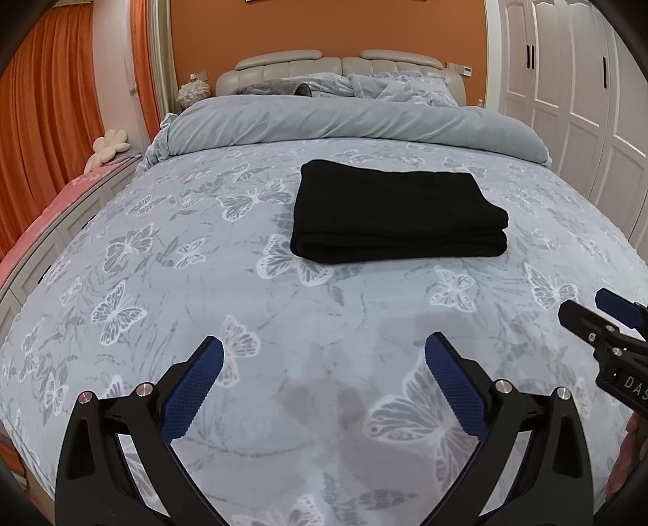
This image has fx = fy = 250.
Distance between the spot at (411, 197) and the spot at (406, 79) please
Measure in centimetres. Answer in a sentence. The distance separating the spot at (411, 197) and the spot at (406, 79) is roughly 117.8 centimeters.
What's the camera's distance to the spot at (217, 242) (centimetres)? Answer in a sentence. The spot at (217, 242) has a depth from the camera of 36.1 centimeters.
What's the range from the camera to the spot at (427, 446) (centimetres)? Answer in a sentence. From the lens, the spot at (427, 446) is about 14.4 centimeters away.
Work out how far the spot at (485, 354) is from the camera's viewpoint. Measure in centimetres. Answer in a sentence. Seen from the camera, the spot at (485, 354) lies at a depth of 19.6 centimeters.
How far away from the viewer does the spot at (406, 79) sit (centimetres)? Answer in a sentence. In this image, the depth of the spot at (406, 79) is roughly 102.7 centimeters.
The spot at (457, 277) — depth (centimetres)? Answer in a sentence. The distance from the camera to the spot at (457, 277) is 27.7 centimeters.
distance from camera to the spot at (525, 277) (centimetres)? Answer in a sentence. From the viewpoint of this photo, the spot at (525, 277) is 26.5 centimeters away.
